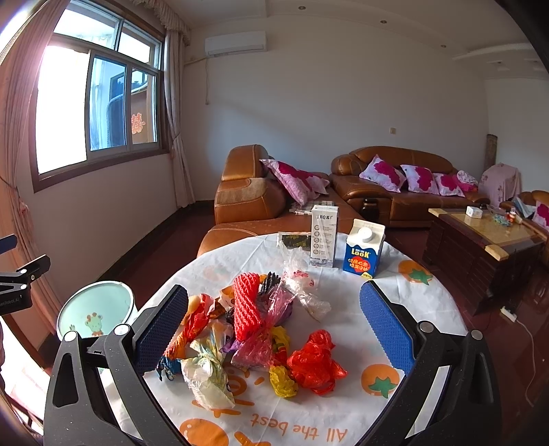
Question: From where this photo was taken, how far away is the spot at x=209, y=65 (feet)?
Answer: 7.2 feet

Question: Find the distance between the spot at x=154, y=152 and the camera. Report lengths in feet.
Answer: 6.6 feet

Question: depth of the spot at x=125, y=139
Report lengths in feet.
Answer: 5.1 feet

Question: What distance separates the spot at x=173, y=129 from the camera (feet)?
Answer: 7.3 feet

